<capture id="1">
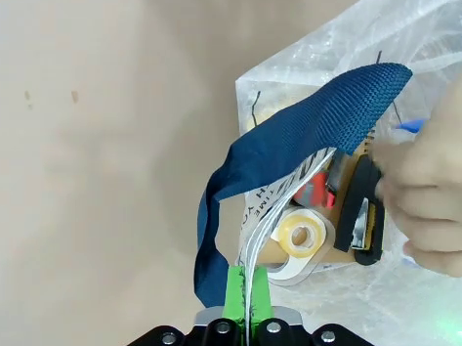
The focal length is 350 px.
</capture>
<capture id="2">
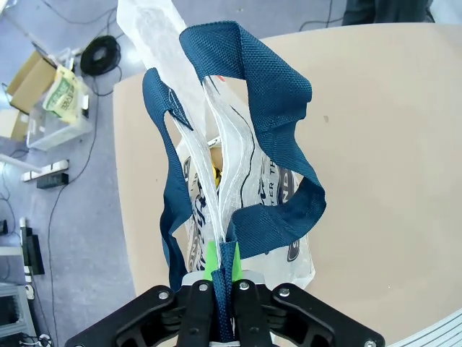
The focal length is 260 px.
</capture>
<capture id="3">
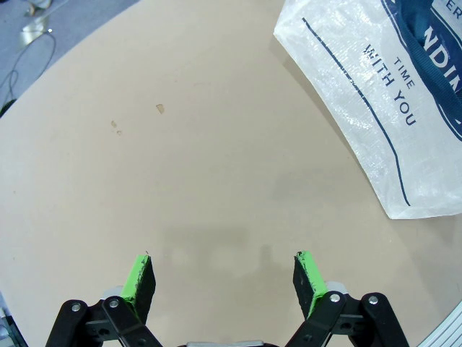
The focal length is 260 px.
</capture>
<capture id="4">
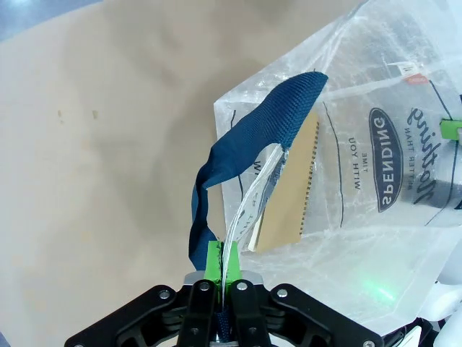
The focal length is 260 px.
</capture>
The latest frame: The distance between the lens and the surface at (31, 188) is 12.3 in.
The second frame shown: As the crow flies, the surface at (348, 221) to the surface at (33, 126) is 80.6 in.
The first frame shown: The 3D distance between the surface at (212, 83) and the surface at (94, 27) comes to 5.8 in.
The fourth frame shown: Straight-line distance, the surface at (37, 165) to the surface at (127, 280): 8.7 in.
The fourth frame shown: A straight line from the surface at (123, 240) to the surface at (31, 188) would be 6.4 in long.
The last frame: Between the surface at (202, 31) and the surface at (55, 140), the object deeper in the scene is the surface at (202, 31).
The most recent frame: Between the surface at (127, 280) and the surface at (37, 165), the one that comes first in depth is the surface at (37, 165).
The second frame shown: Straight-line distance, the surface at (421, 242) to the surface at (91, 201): 64.1 in.
